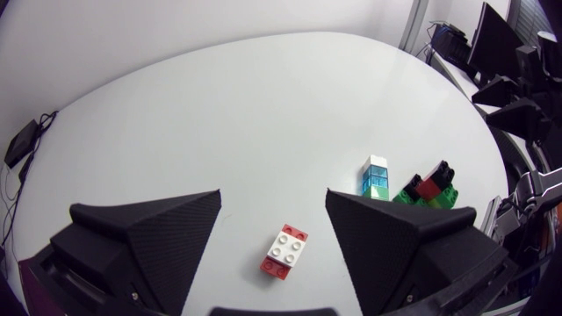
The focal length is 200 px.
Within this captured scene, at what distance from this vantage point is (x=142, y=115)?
379 mm

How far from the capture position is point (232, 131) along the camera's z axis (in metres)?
0.36

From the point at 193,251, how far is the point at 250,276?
6.76 inches

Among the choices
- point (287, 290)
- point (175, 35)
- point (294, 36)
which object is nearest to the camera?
point (287, 290)

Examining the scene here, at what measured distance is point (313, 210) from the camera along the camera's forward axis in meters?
0.27

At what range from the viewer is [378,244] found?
5.7cm

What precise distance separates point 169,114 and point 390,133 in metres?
0.47

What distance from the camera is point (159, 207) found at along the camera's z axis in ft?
0.20

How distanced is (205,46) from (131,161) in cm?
48.3

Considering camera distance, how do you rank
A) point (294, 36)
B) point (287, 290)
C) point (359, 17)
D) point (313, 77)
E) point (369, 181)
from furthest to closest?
point (359, 17), point (294, 36), point (313, 77), point (369, 181), point (287, 290)

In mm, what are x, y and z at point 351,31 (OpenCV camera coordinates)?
(408, -570, 843)

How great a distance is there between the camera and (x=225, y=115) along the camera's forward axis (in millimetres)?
382

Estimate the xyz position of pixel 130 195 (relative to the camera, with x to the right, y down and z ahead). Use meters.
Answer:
(-0.231, 0.086, 0.259)

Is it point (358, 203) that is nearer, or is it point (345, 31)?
point (358, 203)

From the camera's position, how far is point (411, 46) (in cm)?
73.1

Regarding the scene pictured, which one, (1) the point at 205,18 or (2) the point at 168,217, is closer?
(2) the point at 168,217

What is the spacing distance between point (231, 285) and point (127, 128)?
371 millimetres

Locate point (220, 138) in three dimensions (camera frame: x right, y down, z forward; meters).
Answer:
(-0.089, -0.009, 0.344)

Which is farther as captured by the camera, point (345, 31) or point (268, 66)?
point (345, 31)

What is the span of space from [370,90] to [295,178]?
34.1 cm

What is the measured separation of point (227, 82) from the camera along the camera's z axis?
0.46 m

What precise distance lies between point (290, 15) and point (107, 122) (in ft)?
2.34

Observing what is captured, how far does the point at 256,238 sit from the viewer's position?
239 millimetres
